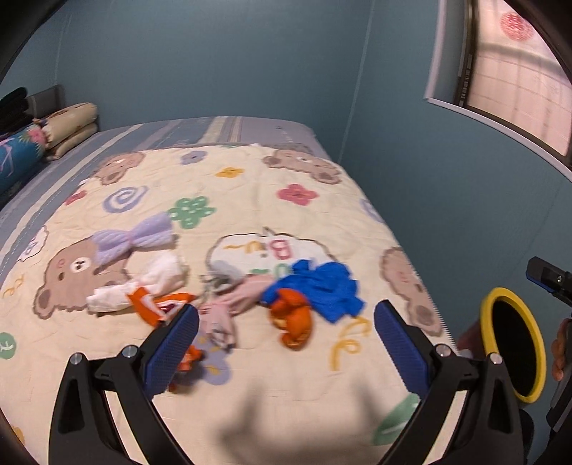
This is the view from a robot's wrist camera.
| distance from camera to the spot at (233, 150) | 59.6 centimeters |
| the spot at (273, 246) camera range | 34.7 centimeters |
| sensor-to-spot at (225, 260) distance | 31.4 centimeters |
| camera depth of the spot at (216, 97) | 124.6 centimeters |
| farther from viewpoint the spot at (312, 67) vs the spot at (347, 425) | the spot at (312, 67) |
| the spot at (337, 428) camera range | 15.6 centimeters |
